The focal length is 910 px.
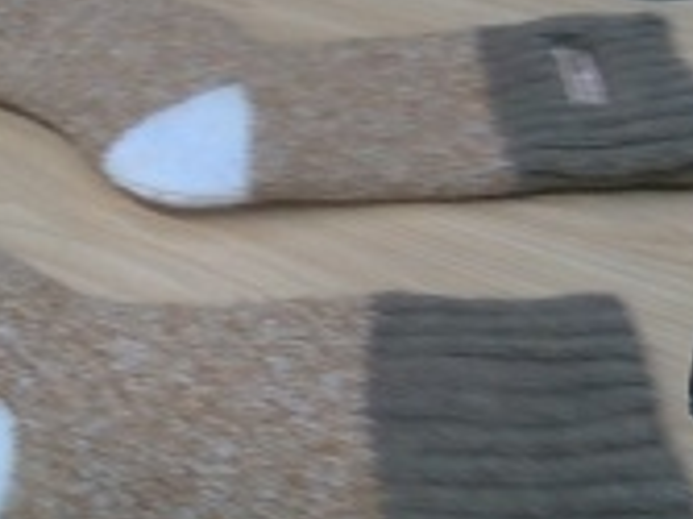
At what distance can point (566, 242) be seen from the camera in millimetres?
277

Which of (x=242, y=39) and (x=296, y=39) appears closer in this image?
(x=242, y=39)

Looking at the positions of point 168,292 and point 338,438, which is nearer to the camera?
point 338,438

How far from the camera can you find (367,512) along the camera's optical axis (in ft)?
0.642

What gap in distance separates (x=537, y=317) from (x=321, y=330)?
5.3cm

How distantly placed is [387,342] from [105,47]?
0.609 ft

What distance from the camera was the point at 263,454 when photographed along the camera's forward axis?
207 millimetres

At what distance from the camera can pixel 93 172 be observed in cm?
30.3

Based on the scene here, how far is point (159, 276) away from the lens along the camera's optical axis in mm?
267

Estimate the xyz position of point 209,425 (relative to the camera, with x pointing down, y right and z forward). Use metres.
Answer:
(0.039, -0.033, 0.212)

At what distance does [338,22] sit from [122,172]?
0.137 meters

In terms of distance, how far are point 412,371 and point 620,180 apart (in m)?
0.107

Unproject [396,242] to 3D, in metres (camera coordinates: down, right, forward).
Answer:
(-0.005, 0.014, 0.277)

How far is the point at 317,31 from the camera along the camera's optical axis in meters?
0.373

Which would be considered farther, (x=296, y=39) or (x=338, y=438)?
(x=296, y=39)

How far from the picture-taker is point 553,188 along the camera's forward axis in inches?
11.59

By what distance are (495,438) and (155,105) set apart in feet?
0.560

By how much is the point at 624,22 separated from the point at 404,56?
77 mm

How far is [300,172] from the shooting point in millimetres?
283

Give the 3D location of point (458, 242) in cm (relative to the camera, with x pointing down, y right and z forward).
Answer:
(-0.5, 3.2, 27.7)

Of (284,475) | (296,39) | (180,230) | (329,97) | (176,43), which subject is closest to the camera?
(284,475)

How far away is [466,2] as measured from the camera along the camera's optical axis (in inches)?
15.32

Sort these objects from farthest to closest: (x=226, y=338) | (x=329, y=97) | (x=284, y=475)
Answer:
1. (x=329, y=97)
2. (x=226, y=338)
3. (x=284, y=475)
